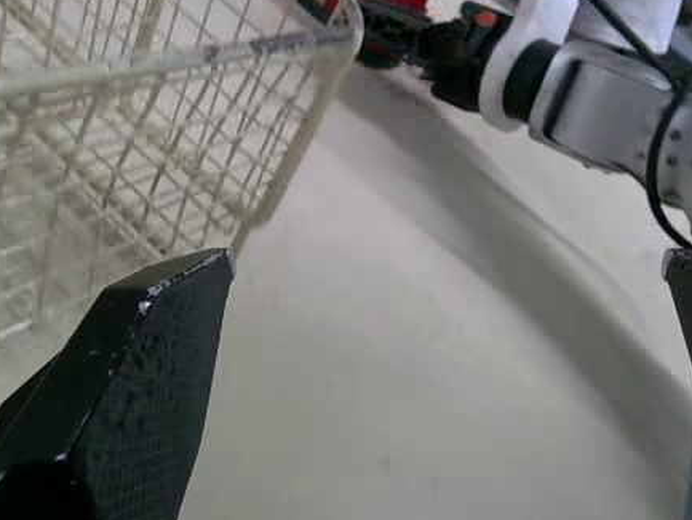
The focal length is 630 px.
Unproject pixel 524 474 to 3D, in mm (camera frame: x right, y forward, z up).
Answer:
(76, 270, -91)

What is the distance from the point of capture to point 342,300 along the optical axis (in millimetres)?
290

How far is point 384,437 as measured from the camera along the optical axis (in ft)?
0.822

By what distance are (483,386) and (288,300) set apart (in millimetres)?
100

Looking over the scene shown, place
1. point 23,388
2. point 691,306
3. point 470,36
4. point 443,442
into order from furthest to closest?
point 470,36 → point 443,442 → point 691,306 → point 23,388

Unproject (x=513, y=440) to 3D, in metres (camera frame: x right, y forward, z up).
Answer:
(0.074, 0.280, -0.080)

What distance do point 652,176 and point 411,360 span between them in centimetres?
16.4

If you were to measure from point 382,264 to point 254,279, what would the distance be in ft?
0.247

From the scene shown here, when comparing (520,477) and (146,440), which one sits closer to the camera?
(146,440)

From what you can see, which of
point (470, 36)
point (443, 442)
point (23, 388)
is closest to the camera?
point (23, 388)

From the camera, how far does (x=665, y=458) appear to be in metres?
0.319

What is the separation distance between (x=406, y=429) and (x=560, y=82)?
21.5cm

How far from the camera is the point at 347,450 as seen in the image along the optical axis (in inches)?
9.43

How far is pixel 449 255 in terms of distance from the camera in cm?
34.8

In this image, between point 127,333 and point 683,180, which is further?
point 683,180

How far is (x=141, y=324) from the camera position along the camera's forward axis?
70mm

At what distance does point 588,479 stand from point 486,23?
258 millimetres

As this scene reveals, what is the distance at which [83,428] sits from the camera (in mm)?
60

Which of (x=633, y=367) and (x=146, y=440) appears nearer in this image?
(x=146, y=440)

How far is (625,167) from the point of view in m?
0.341

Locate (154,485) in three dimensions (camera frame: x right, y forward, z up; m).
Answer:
(-0.021, 0.074, -0.025)

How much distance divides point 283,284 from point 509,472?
0.408ft

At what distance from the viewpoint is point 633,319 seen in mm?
392
